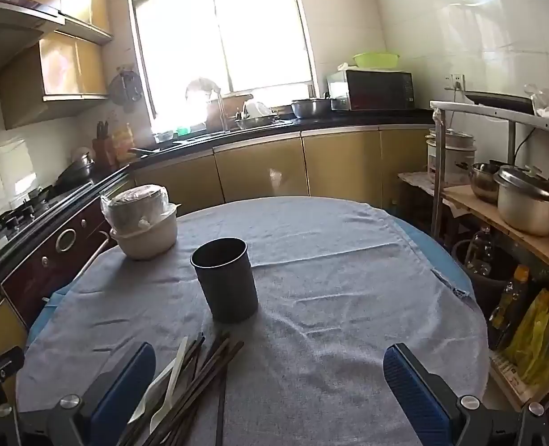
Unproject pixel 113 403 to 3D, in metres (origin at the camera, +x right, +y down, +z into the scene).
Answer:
(-0.054, 0.058, 0.065)

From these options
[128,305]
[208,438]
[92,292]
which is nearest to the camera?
[208,438]

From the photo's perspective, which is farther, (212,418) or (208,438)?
(212,418)

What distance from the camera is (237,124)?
150.6 centimetres

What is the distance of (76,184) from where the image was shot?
4.226 ft

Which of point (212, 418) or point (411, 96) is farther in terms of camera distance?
point (411, 96)

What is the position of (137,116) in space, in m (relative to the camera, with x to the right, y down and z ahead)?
(-0.917, -0.765, 1.619)

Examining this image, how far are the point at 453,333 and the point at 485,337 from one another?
0.05 m

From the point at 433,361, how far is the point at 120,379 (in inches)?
12.30

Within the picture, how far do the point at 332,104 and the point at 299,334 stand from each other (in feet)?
5.41

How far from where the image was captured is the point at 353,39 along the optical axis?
158.1 centimetres

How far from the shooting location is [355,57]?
1454 mm

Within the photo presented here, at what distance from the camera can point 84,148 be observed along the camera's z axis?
4.720 ft

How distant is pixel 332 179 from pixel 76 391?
1327mm

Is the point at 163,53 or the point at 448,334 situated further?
the point at 163,53

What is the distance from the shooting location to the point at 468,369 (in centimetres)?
22.1

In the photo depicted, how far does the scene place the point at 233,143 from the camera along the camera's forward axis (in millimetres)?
1253

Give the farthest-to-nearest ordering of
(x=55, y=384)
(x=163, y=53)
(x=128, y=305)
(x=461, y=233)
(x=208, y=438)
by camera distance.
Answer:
(x=163, y=53) > (x=461, y=233) > (x=128, y=305) > (x=55, y=384) > (x=208, y=438)

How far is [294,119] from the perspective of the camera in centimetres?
153.6

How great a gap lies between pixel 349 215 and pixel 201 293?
1.265 ft

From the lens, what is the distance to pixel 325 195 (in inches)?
54.90

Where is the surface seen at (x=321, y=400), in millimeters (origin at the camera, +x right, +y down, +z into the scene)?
(50, 180, 237)

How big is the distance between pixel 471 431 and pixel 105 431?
111mm
